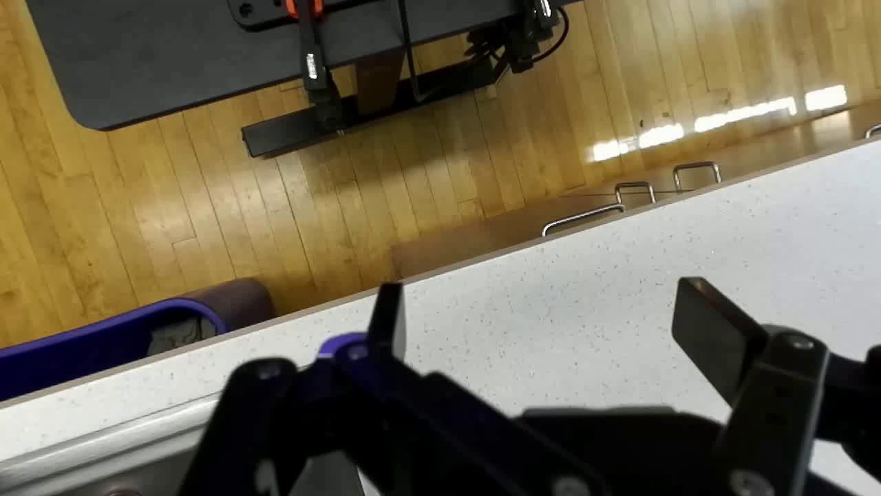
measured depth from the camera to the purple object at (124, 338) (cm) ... 80.6
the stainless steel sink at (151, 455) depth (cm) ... 41.4
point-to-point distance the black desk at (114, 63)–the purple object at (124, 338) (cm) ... 54.0
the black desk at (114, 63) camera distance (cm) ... 42.1
